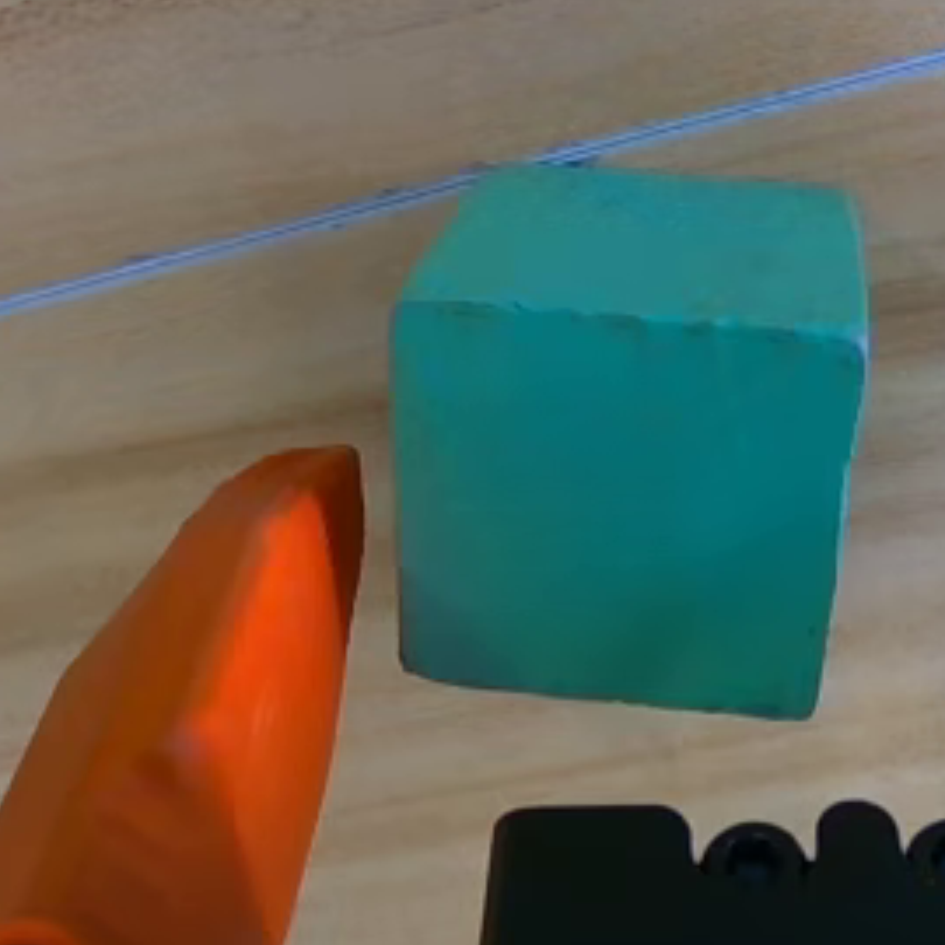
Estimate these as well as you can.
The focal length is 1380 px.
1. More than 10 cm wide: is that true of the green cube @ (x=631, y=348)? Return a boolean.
false
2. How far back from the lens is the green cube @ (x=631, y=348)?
approximately 11.5 cm
